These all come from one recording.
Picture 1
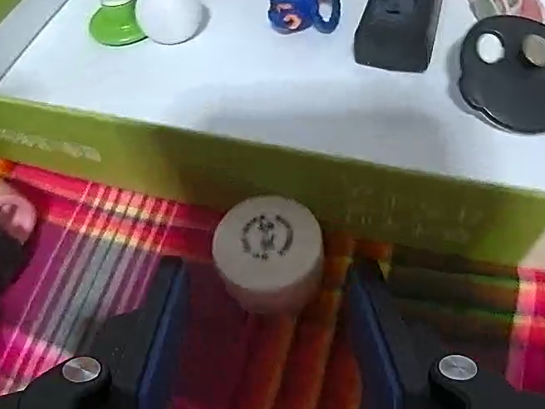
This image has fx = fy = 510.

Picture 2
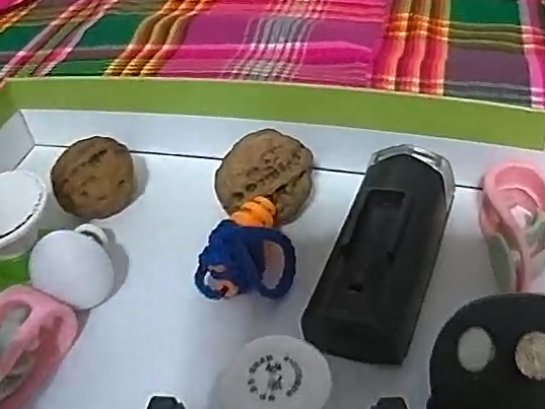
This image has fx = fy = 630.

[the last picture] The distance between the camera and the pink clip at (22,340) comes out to 161 millimeters.
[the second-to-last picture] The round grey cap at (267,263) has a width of 26 millimeters.
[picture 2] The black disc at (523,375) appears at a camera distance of 130 millimeters.
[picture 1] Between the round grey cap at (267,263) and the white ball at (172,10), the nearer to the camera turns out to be the round grey cap.
